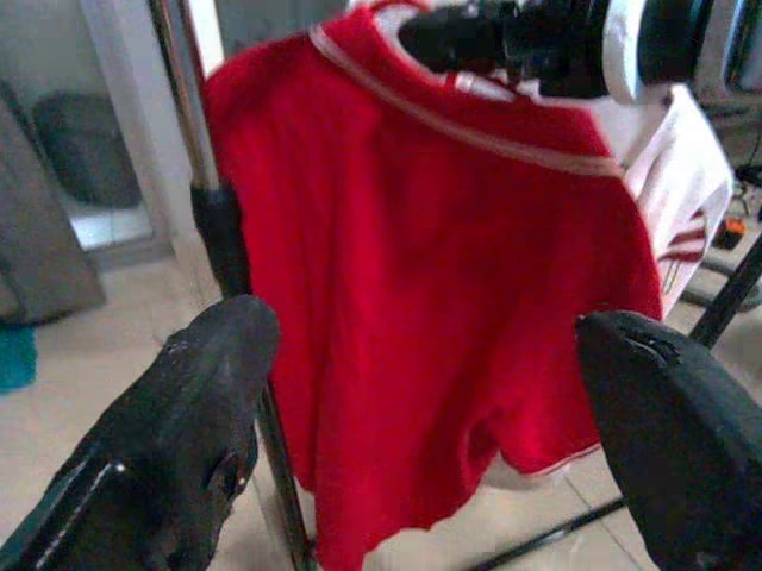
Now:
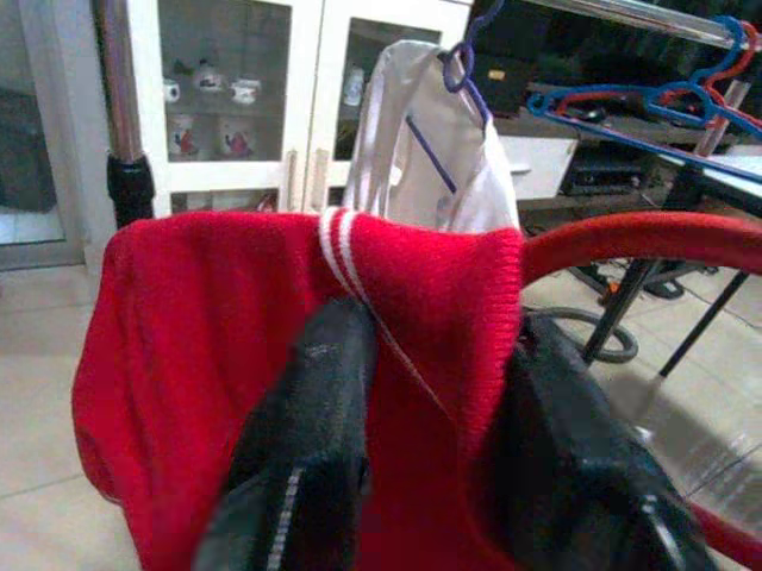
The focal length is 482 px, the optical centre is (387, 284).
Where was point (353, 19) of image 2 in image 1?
out of view
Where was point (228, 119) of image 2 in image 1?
hidden
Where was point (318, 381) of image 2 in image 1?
on the gripper
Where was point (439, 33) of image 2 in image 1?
out of view
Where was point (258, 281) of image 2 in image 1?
moved
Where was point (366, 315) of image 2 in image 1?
on the gripper
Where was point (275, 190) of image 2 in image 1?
hidden
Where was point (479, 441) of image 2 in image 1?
on the gripper
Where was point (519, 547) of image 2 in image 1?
on the gripper
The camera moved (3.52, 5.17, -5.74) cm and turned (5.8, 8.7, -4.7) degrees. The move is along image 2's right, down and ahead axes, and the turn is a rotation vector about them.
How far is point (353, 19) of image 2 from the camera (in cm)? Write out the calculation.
In image 1: out of view, so can't triangulate
Depth ~ 97.9 cm
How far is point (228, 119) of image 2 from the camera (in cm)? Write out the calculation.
In image 1: hidden, so can't triangulate
Depth ~ 98.7 cm
